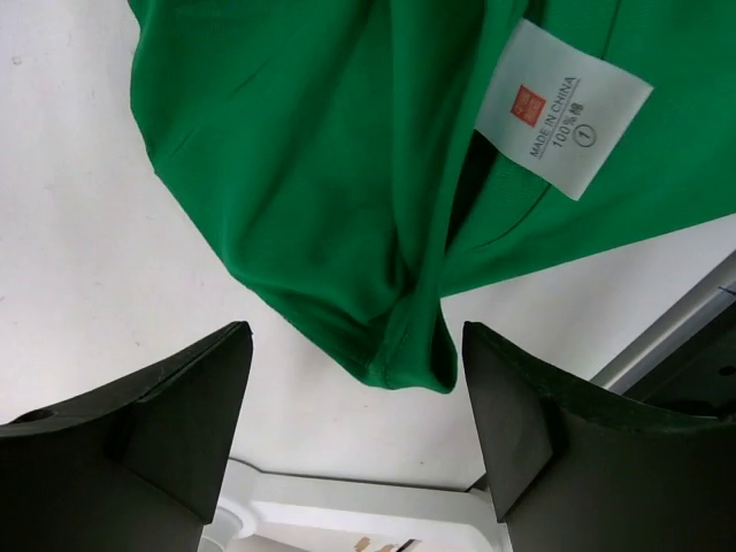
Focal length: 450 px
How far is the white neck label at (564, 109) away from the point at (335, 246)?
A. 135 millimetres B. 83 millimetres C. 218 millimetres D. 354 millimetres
B. 83 millimetres
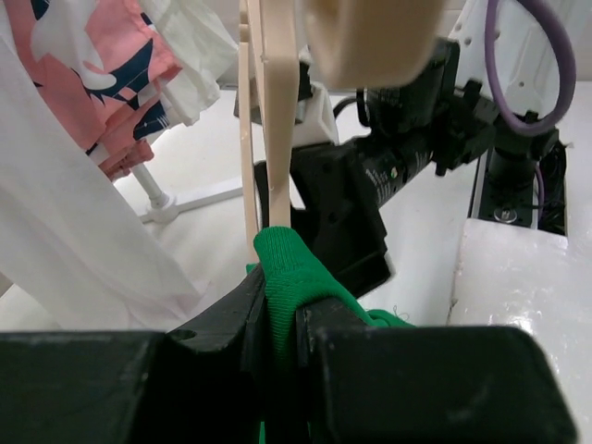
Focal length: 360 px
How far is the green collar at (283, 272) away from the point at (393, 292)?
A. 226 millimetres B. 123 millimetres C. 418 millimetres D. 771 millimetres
C. 418 millimetres
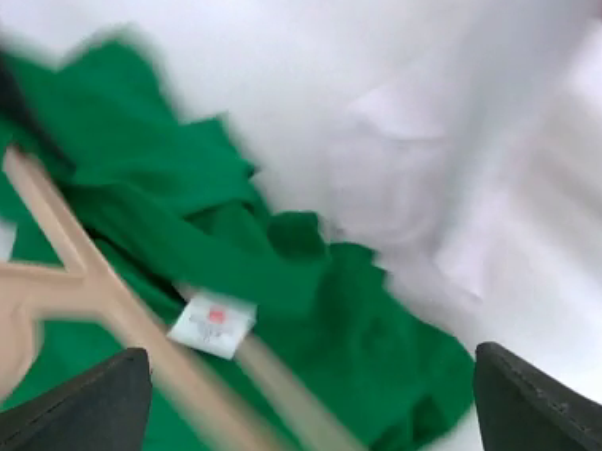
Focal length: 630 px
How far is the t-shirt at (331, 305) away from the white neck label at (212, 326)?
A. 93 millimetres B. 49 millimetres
A. 93 millimetres
